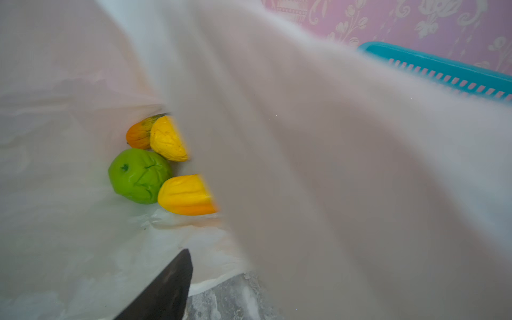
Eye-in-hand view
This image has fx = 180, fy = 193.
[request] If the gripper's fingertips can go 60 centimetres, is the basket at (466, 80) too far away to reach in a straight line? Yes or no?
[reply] no
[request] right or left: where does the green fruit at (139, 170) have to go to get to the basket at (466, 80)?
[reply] right
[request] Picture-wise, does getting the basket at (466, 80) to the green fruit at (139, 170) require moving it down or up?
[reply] down
